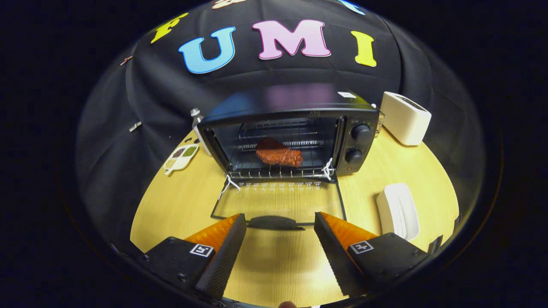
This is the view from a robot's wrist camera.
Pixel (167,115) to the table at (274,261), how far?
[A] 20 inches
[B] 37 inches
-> [B] 37 inches
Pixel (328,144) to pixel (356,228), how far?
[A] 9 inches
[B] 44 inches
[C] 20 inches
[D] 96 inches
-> [A] 9 inches
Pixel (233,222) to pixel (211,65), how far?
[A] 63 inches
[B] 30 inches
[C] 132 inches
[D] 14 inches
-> [B] 30 inches
